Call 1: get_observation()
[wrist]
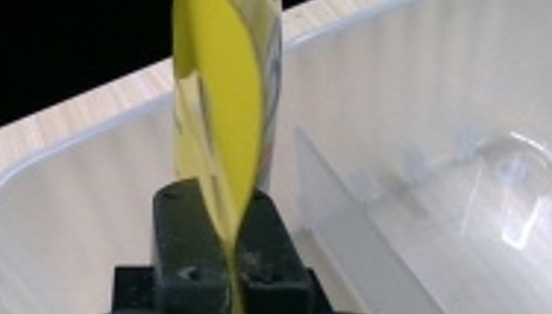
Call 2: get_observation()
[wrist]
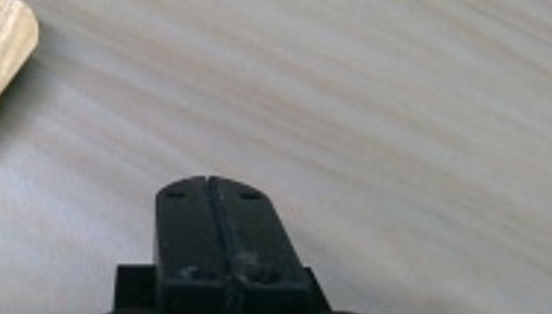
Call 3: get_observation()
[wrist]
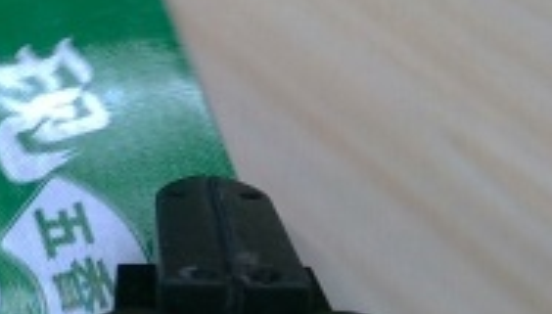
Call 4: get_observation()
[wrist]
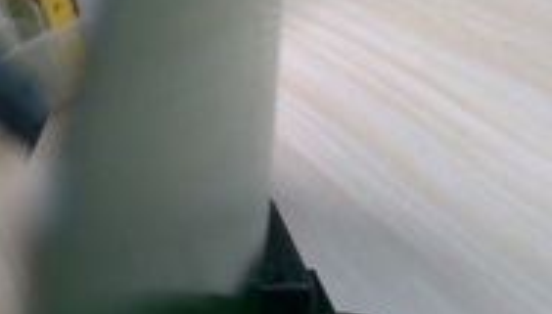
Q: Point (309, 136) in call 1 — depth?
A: approx. 10.2 inches
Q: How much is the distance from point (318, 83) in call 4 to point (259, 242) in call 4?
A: approx. 10.7 inches
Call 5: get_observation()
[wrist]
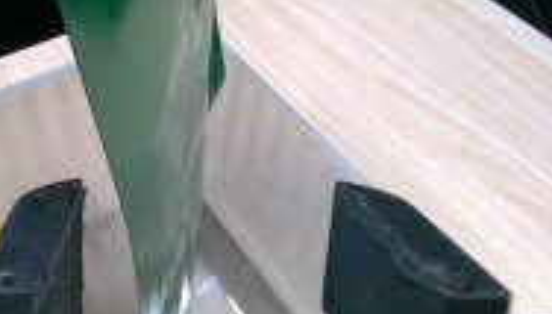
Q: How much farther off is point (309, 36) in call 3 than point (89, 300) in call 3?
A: approx. 1.7 inches
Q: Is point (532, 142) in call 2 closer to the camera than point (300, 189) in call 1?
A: yes
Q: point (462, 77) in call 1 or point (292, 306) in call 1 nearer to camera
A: point (292, 306) in call 1
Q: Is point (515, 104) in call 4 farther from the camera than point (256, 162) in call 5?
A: yes
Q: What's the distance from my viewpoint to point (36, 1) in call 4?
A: approx. 12.5 inches
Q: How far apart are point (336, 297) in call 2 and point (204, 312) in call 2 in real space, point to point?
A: approx. 2.5 inches
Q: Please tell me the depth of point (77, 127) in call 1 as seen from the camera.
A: approx. 13.8 inches
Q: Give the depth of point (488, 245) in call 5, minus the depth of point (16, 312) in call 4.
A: 3.2 inches
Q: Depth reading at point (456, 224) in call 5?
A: approx. 13.3 inches
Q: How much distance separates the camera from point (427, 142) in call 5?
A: approx. 14.7 inches
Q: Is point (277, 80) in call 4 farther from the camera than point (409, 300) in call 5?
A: yes
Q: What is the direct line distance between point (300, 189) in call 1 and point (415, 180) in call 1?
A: approx. 2.3 inches
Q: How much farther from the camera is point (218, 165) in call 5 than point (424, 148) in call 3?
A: 6.7 inches
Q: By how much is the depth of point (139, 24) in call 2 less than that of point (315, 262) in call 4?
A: 4.1 inches
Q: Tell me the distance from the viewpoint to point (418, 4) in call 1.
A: approx. 9.8 inches
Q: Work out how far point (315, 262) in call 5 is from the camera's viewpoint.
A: approx. 10.7 inches
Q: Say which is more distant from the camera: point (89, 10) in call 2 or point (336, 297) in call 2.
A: point (89, 10) in call 2
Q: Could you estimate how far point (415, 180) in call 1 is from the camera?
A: approx. 11.8 inches
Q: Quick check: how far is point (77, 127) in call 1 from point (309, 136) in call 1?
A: approx. 6.1 inches
